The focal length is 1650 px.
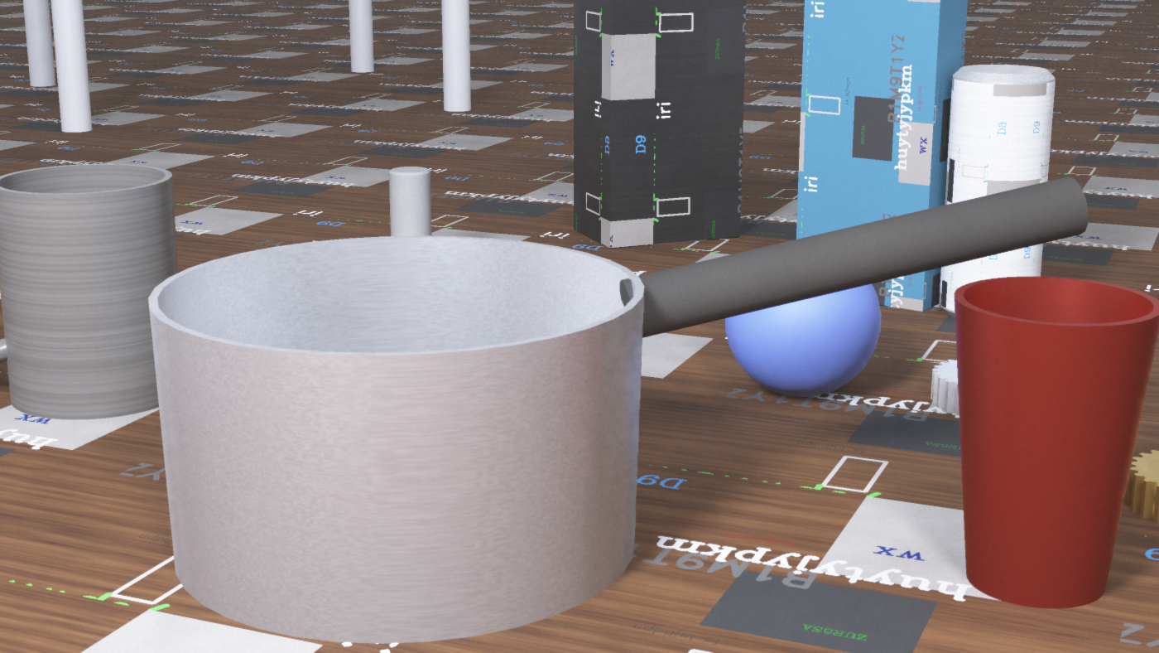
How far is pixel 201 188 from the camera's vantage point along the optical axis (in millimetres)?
1276

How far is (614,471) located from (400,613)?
0.087 meters

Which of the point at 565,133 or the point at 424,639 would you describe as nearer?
the point at 424,639

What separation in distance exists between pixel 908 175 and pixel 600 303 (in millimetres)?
338

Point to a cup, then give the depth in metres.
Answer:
(1048, 430), 0.521 metres

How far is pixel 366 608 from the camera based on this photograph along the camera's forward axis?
0.515 metres

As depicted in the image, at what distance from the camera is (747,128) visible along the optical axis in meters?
1.579

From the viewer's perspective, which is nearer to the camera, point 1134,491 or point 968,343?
point 968,343

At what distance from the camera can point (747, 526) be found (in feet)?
2.008

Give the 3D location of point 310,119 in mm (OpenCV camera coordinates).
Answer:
(-268, -205, 1638)

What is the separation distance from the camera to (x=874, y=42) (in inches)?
35.20

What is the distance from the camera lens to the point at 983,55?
2233mm

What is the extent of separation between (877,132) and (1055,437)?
0.408 m

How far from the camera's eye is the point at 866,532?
0.607m

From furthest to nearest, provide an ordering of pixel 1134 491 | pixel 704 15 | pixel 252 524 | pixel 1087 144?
pixel 1087 144 > pixel 704 15 > pixel 1134 491 > pixel 252 524

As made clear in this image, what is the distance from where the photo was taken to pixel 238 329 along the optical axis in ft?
2.049

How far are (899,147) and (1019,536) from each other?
39.9 centimetres

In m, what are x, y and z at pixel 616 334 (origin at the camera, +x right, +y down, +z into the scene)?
(0.012, 0.003, 0.535)
